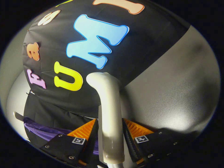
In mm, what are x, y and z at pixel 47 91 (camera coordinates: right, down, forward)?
(-784, 87, 693)

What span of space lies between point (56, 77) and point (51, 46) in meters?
0.344

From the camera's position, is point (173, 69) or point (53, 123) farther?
point (53, 123)

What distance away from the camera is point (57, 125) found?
71.6cm

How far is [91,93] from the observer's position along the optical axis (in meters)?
0.705

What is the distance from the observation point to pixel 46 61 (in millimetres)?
463

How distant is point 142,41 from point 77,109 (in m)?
1.033

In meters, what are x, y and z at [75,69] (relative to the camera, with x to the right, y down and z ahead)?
(-0.277, -0.134, 0.537)

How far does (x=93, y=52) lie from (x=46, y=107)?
44.41 inches

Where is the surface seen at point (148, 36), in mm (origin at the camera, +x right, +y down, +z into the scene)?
(221, -329, 339)

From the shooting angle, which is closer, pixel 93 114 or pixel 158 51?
pixel 158 51

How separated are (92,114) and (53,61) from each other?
0.820 metres

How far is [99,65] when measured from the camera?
51.6 centimetres

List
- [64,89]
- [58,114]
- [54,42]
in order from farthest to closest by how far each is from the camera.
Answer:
[58,114] > [64,89] > [54,42]

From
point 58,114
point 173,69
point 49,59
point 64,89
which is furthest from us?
point 58,114

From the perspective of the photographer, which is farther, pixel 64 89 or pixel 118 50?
pixel 64 89

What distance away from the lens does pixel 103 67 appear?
525mm

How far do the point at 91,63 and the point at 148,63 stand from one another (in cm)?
40.1

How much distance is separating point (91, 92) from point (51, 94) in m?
0.547

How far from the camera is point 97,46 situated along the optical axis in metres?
0.417

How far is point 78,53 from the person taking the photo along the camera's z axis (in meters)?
0.450

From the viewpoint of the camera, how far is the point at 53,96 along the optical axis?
0.742 metres

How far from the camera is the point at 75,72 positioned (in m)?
0.557
